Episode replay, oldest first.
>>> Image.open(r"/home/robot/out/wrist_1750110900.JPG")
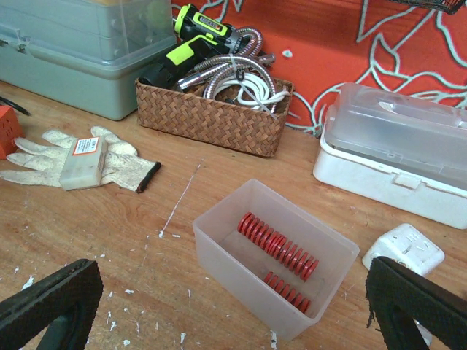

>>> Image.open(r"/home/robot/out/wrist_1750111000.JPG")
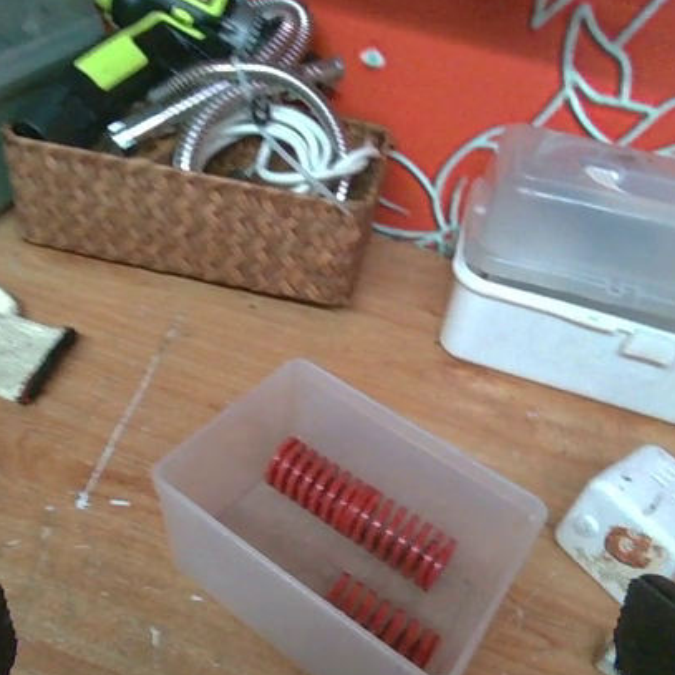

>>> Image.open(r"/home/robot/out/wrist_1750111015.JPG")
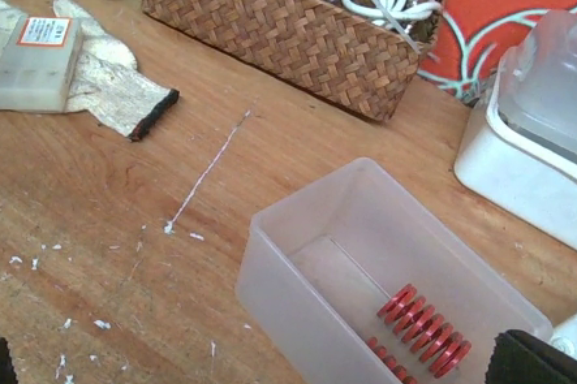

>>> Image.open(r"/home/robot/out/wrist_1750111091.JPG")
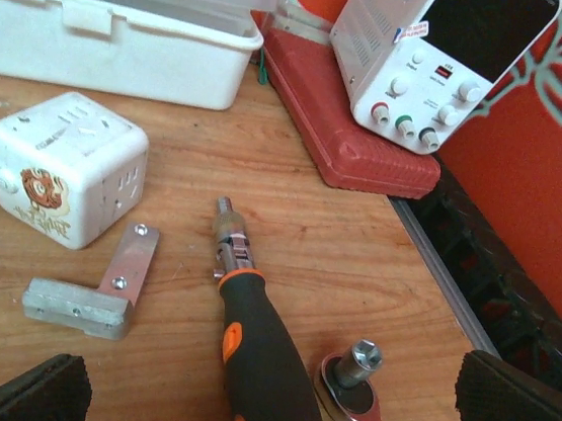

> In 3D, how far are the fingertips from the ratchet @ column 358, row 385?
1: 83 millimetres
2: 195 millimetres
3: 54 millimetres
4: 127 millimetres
4
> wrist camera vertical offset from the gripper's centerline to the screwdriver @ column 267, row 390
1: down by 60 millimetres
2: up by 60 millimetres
1
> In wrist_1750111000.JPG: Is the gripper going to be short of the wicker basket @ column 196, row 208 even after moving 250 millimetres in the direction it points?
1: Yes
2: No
1
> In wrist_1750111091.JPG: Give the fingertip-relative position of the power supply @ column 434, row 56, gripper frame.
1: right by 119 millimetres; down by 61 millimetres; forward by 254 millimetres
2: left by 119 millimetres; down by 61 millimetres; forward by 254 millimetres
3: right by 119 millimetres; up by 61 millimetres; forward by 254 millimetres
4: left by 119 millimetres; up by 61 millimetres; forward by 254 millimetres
3
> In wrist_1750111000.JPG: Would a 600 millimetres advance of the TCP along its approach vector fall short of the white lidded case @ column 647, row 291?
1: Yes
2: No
2
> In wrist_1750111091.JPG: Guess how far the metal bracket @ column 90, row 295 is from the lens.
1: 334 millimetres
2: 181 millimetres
2
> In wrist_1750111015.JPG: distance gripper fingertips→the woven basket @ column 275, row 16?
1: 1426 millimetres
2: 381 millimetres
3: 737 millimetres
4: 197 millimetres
2
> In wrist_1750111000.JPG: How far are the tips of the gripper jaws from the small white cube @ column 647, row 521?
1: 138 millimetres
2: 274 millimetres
2
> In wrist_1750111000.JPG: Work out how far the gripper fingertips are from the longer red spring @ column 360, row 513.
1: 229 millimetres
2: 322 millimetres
1
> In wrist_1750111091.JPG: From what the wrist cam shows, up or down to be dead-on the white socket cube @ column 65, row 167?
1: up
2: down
1
